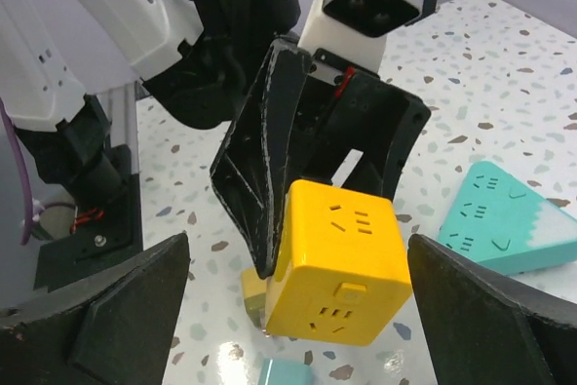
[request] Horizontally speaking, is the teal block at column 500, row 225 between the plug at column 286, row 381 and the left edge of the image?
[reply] No
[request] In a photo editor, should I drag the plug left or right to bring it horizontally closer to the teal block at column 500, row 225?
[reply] Right
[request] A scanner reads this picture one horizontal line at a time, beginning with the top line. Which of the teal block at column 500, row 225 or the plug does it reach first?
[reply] The teal block
